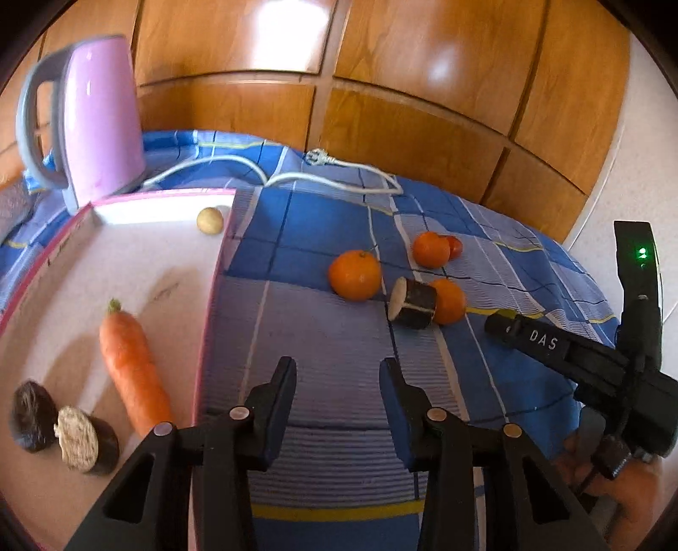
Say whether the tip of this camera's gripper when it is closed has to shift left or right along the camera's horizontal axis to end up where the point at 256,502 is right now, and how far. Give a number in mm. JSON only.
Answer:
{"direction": "left", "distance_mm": 36}

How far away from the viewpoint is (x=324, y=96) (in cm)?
34.5

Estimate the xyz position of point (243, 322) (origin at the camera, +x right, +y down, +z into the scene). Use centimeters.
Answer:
(-6.0, 1.8, 16.1)

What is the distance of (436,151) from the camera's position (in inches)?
16.42

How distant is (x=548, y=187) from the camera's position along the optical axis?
0.446 metres

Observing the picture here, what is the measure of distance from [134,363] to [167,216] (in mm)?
180

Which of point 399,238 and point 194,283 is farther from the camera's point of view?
point 399,238

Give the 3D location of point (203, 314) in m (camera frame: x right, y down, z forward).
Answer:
(-0.086, 0.012, 0.152)

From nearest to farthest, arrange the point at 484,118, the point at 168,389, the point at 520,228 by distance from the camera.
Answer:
the point at 168,389 < the point at 484,118 < the point at 520,228

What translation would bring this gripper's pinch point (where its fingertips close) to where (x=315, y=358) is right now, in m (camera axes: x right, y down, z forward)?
(-0.012, 0.004, 0.024)

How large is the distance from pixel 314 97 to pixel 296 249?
318mm

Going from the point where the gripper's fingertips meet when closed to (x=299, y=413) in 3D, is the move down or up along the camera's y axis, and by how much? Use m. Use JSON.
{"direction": "down", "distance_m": 0.027}

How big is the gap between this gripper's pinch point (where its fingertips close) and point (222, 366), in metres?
0.065

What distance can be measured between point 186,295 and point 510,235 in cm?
50.0

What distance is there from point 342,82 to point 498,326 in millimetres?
426

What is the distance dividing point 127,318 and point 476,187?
23.55 inches

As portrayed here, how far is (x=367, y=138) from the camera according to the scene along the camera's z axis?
40.2 cm

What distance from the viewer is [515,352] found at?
193 millimetres

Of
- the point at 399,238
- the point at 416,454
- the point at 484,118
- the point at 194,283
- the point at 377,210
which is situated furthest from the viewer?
the point at 484,118

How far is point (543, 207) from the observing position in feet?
1.599

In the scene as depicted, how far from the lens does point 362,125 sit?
38.4 centimetres

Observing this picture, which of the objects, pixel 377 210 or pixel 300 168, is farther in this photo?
pixel 300 168

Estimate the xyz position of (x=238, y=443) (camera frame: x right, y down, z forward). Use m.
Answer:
(-0.029, 0.043, 0.063)

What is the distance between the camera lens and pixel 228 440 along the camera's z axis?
0.061 metres

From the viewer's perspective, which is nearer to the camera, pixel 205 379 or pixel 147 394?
pixel 147 394

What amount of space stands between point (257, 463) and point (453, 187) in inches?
21.97

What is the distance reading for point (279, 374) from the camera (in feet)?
0.319
